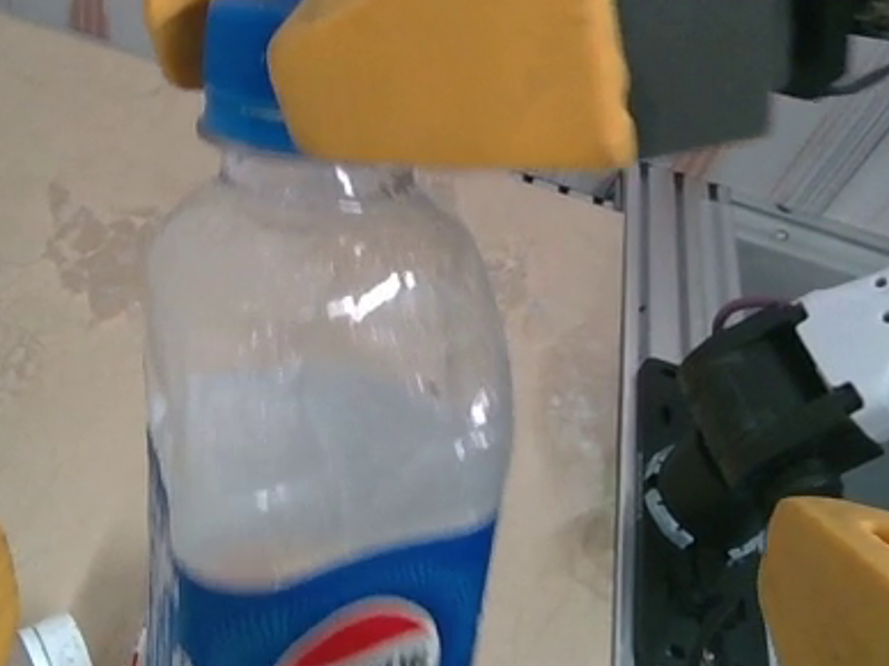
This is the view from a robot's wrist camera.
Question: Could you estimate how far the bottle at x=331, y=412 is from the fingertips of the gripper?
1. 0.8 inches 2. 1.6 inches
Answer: 1

